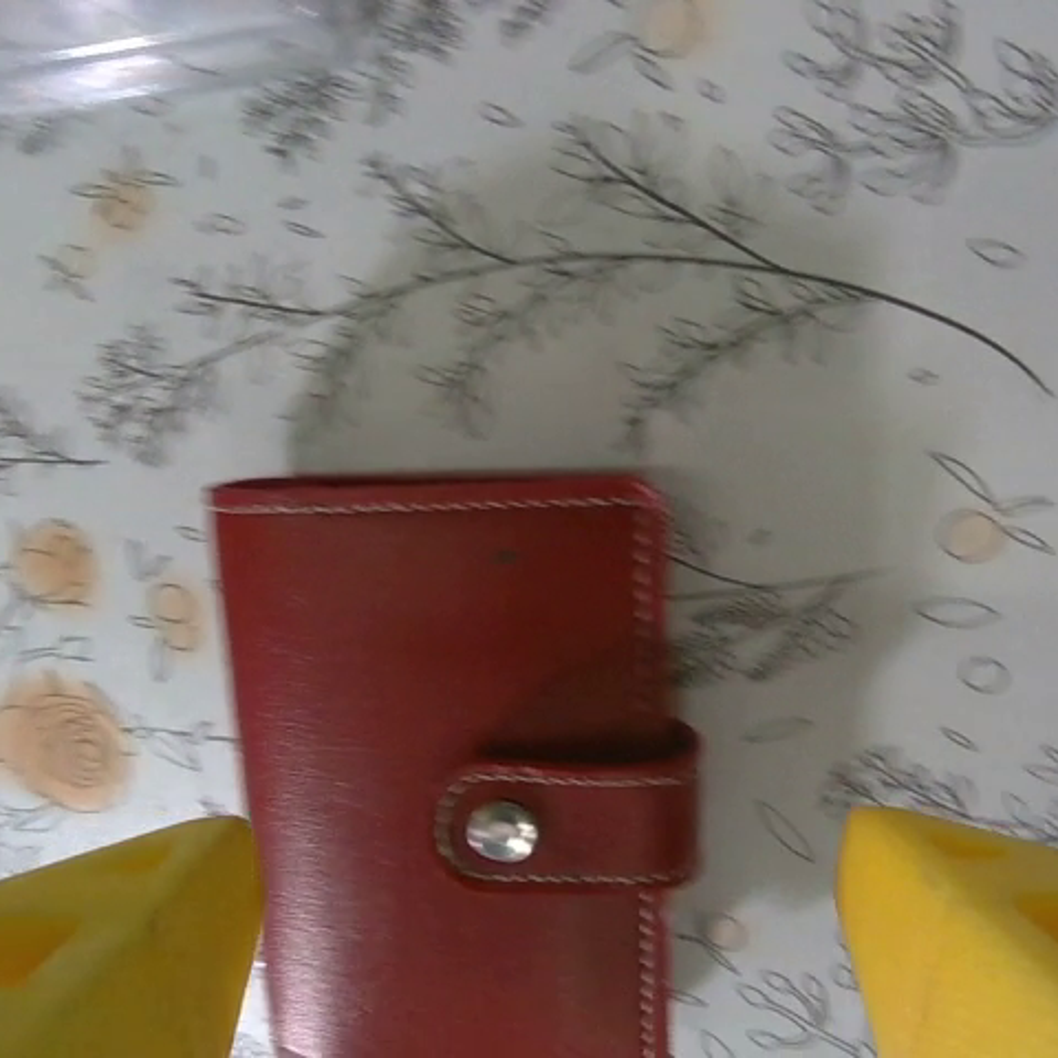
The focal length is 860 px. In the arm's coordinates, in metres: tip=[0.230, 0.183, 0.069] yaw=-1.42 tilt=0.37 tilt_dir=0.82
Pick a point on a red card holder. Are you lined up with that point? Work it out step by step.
Red card holder: at (444, 726)
Spot straight below the gripper: (606, 726)
Error right in the picture: about -0.025 m
Error up in the picture: about -0.001 m
Picture right, in the arm's axes = (cos(yaw), sin(yaw)) = (cos(-1.42), sin(-1.42)) = (0.150, -0.989)
Picture up, in the arm's axes = (-sin(yaw), cos(yaw)) = (0.989, 0.150)
Move = error right * picture right + error up * picture up = -0.025 * (0.150, -0.989) + (-0.001) * (0.989, 0.150) = (-0.005, 0.025) m
New position = tip + move = (0.230, 0.183) + (-0.005, 0.025) = (0.225, 0.208) m
Distance to move = sqrt((-0.005)^2 + 0.025^2) = 0.025 m
Lined up (within 0.02 m)? 0.025 >= 0.02, so no
